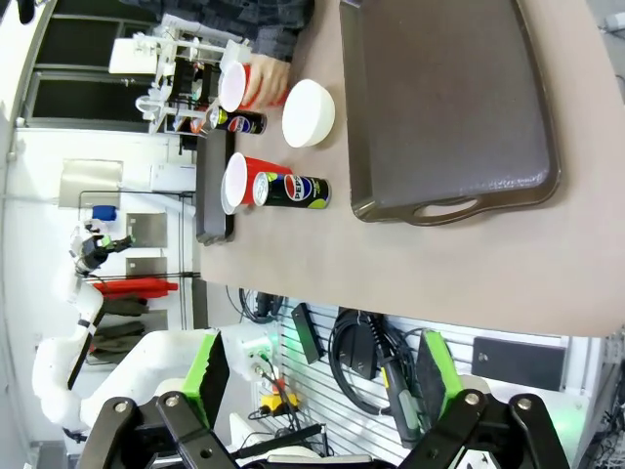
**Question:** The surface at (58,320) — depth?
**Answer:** About 3.07 meters.

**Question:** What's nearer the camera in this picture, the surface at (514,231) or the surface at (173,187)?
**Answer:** The surface at (514,231).

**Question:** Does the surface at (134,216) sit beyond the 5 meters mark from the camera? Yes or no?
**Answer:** No.

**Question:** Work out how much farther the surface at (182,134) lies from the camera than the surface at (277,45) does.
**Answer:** About 2.61 meters.

